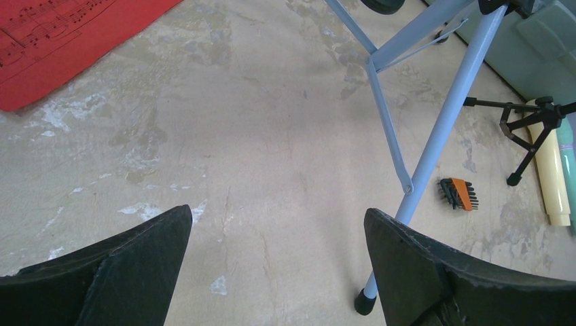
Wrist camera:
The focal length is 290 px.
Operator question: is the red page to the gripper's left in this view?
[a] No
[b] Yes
[b]
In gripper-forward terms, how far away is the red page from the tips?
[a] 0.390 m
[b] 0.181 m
[b]
